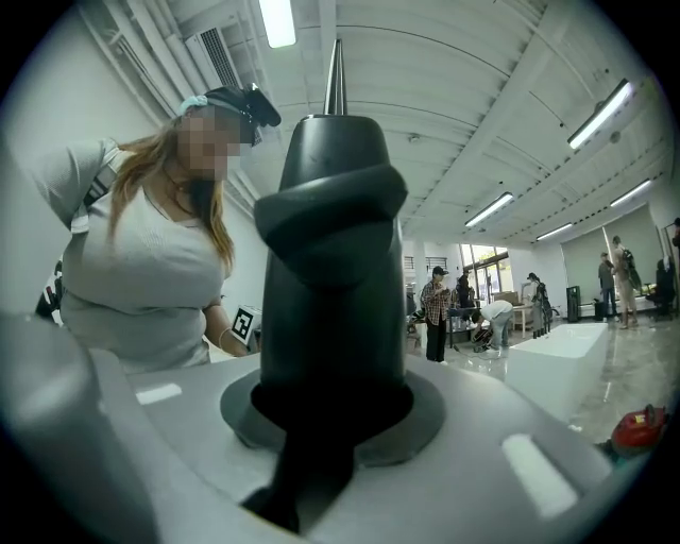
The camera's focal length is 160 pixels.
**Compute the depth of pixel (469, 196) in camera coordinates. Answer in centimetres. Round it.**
215 cm

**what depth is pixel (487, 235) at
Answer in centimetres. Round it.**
315 cm

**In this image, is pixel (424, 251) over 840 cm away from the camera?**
no

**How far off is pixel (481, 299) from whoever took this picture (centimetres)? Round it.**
342 cm

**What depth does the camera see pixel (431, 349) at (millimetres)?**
2024 mm

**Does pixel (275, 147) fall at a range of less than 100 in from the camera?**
yes

